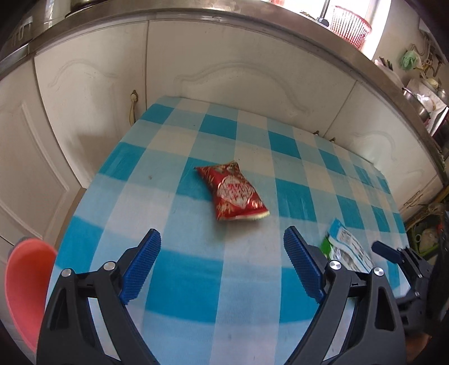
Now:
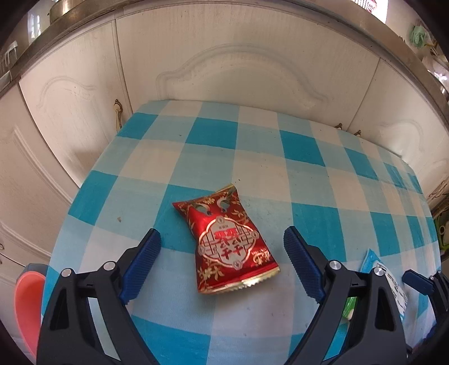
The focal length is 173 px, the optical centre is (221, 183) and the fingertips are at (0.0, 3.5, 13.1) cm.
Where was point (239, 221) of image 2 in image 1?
[241, 180]
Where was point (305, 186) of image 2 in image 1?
[285, 169]
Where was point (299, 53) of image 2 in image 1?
[290, 73]
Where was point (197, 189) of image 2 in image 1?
[211, 162]
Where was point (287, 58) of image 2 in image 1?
[280, 76]
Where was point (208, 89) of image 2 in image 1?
[215, 93]
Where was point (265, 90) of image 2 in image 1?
[260, 99]
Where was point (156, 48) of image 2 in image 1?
[180, 53]
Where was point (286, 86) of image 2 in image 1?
[276, 98]
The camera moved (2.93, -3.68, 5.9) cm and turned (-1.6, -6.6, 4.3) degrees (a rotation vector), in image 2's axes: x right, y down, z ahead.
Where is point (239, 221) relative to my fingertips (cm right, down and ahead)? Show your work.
In image 1: (241, 180)
Lens distortion: small
Corrected for the turn = (241, 180) rotated by (1.6, 6.6, -4.3) degrees = (261, 173)
Parallax in y = 173 − 221 = -48 px
Pixels from centre = 173 − 183 = -10 px
Depth = (focal length × move down − pixels from centre × move ahead) / parallax = (173 × (-3.68) − (-10) × 5.9) / (-48) = (-636.64 − (-59)) / (-48) = -577.64 / (-48) = 12.0 cm
Right of the camera = (x − centre x) × depth / focal length = (239 − 221) × 12.0 / 173 = 1.2 cm
Down from the camera = (y − centre y) × depth / focal length = (221 − 183) × 12.0 / 173 = 2.6 cm
Offset = (right, down, depth) − fingertips = (1.2, 2.6, 12.0) − (0.0, 3.5, 13.1) = (1.2, -0.9, -1.1) cm
Would the fingertips close on that exact spot? maybe
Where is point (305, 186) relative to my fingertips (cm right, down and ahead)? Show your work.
In image 1: (285, 169)
Lens distortion: small
Corrected for the turn = (285, 169) rotated by (1.6, 6.6, -4.3) degrees = (307, 157)
Parallax in y = 157 − 186 = -29 px
Pixels from centre = 157 − 183 = -26 px
Depth = (focal length × move down − pixels from centre × move ahead) / parallax = (173 × (-3.68) − (-26) × 5.9) / (-29) = (-636.64 − (-153.4)) / (-29) = -483.24 / (-29) = 16.7 cm
Right of the camera ≈ 8.8 cm
Down from the camera ≈ 0.3 cm
Offset = (right, down, depth) − fingertips = (8.8, 0.3, 16.7) − (0.0, 3.5, 13.1) = (8.8, -3.2, 3.6) cm
Would the fingertips close on that exact spot? no
